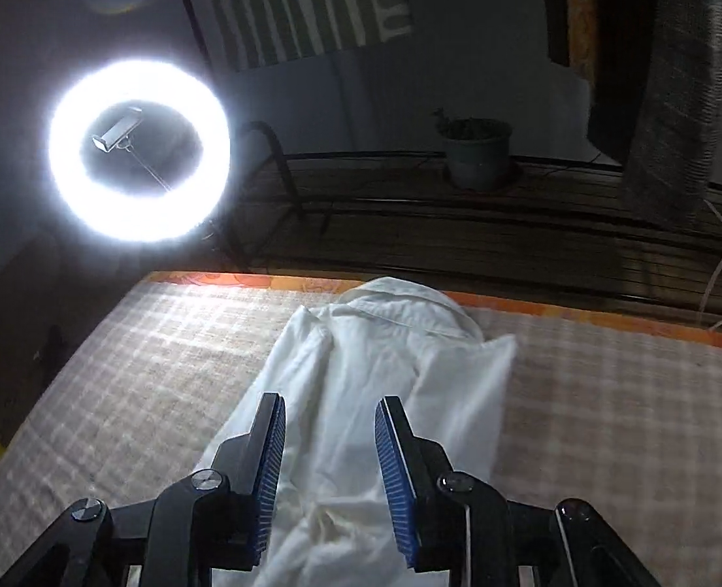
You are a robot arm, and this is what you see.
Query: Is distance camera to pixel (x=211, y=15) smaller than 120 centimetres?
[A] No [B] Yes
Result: [B] Yes
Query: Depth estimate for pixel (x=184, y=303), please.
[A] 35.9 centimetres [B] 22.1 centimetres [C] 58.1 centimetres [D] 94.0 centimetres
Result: [C] 58.1 centimetres
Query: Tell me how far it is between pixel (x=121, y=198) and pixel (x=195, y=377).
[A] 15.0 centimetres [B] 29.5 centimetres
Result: [B] 29.5 centimetres
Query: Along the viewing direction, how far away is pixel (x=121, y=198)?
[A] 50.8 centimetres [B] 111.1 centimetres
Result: [A] 50.8 centimetres
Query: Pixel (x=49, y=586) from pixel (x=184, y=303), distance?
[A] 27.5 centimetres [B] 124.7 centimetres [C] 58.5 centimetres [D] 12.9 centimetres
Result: [C] 58.5 centimetres
